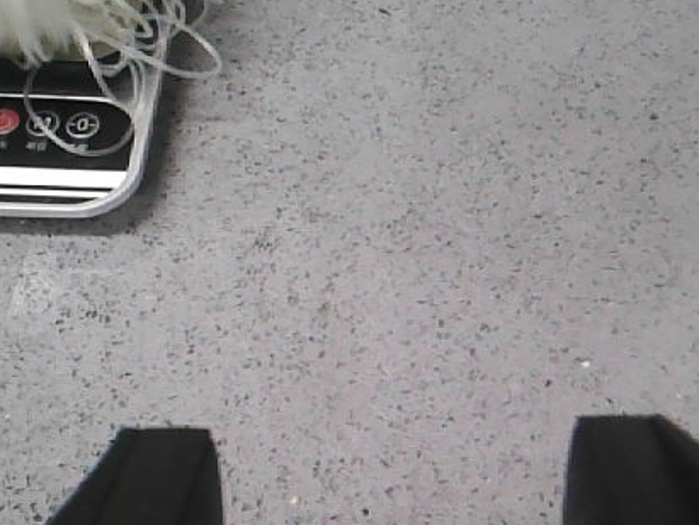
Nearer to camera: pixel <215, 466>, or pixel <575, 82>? pixel <215, 466>
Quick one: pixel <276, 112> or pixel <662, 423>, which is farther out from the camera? pixel <276, 112>
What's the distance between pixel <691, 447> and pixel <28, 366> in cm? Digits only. 23.9
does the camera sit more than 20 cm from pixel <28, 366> Yes.
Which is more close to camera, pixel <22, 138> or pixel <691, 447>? pixel <691, 447>
